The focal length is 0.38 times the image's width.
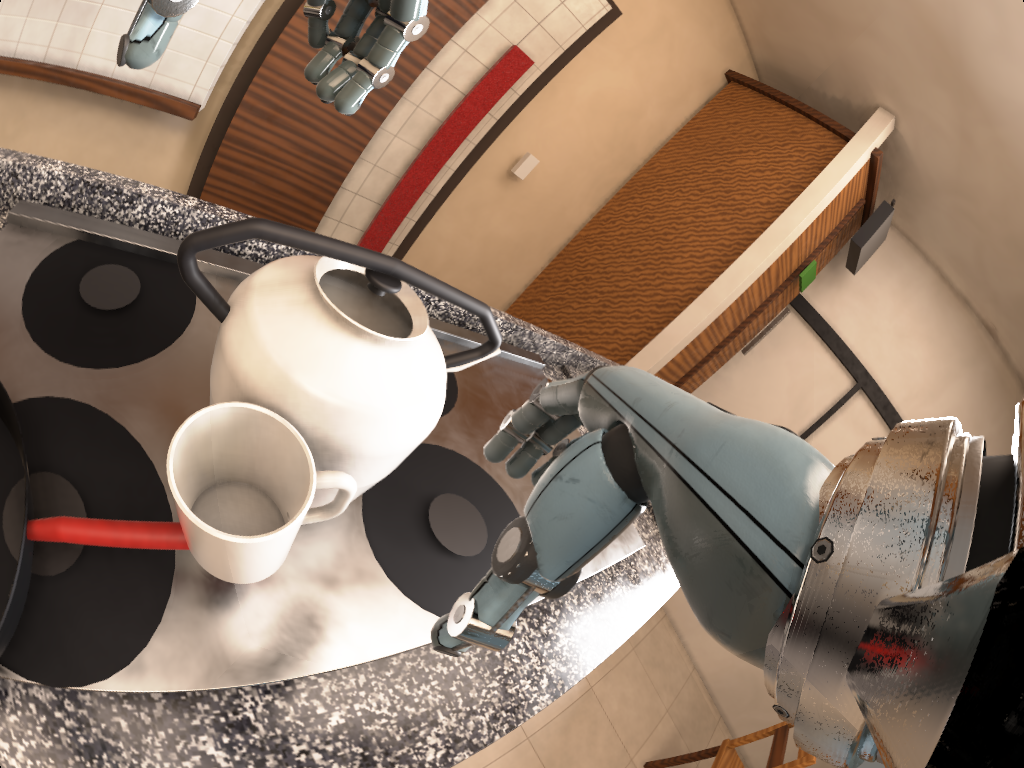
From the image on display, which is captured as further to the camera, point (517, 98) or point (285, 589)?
point (517, 98)

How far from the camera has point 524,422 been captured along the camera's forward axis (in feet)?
0.723

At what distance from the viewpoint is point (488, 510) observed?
525 mm

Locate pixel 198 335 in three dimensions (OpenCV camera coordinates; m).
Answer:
(-0.383, -0.059, 0.359)

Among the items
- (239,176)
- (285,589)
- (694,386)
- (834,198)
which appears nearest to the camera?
(285,589)

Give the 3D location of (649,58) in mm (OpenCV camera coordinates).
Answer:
(718, -1700, 1412)

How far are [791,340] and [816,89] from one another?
1.628 meters

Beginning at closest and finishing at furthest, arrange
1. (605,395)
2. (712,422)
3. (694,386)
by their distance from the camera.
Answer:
(712,422)
(605,395)
(694,386)

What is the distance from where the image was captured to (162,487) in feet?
0.771

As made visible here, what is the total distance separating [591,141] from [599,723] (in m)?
2.950

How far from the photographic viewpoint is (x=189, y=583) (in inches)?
8.10

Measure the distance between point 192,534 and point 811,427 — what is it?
8.617ft

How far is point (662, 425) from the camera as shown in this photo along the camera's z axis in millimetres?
90

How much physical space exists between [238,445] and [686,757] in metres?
2.179

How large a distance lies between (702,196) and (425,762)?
2273 mm

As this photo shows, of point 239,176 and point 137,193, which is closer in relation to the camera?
point 137,193

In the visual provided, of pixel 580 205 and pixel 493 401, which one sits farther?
pixel 580 205

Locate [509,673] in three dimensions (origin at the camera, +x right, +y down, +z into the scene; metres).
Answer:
(-0.003, 0.354, 0.378)

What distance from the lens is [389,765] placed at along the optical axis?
0.710ft

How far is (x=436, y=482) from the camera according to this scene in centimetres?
49.6

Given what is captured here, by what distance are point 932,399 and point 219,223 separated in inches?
123.79

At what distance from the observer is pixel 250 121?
0.920m

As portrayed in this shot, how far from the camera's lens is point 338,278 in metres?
0.362
